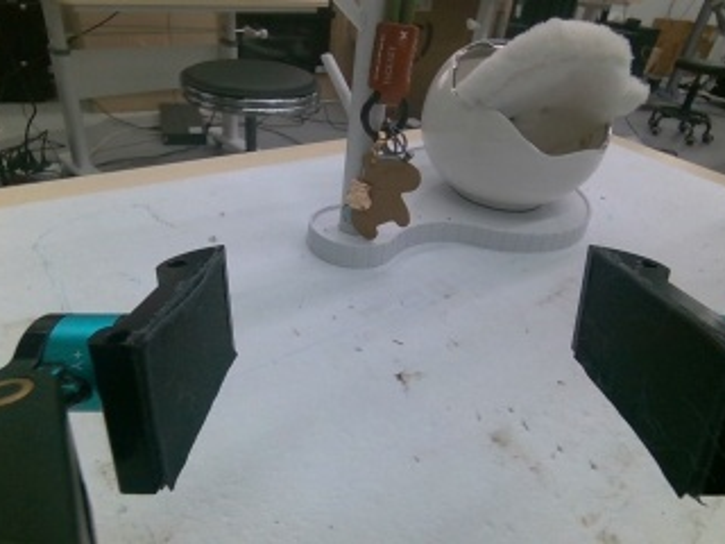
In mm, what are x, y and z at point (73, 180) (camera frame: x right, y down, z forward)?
(-211, -67, 357)

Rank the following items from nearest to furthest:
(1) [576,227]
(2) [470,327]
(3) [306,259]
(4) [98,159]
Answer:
1. (2) [470,327]
2. (3) [306,259]
3. (1) [576,227]
4. (4) [98,159]

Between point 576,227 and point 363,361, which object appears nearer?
point 363,361

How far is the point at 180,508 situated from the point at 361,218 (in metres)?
0.19

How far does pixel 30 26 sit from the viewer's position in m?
2.09

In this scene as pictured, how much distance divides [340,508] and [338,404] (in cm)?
4.8

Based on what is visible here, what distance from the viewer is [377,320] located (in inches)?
10.43

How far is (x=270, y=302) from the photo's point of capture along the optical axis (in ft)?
0.88

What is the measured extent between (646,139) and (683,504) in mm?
3229

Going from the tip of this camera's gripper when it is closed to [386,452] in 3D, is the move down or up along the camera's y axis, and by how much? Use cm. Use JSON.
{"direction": "down", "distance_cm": 6.5}

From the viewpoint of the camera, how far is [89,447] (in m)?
0.18

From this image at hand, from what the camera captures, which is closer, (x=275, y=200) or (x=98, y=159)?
(x=275, y=200)

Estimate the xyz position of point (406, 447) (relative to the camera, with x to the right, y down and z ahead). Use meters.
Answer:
(0.018, 0.072, 0.201)

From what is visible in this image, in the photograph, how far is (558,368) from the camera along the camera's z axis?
0.25m

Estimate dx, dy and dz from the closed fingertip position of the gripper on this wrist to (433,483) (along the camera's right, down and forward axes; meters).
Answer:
(0.018, 0.074, 0.075)

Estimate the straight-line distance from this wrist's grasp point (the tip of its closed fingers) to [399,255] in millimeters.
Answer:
211

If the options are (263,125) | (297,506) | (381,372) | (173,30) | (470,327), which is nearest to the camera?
(297,506)

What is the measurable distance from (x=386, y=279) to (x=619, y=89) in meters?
0.19

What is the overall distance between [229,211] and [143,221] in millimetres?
56

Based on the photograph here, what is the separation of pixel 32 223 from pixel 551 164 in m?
0.33

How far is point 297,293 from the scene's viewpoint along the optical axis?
0.907ft

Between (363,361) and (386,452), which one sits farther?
(363,361)

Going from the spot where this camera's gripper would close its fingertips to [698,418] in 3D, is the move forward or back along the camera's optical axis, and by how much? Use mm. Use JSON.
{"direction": "back", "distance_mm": 41}

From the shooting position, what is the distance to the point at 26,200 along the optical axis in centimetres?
32.5

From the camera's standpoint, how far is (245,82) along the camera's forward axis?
3.504 ft

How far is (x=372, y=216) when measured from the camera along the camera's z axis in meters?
0.30

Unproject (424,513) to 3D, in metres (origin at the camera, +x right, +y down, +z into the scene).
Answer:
(0.023, 0.088, 0.178)
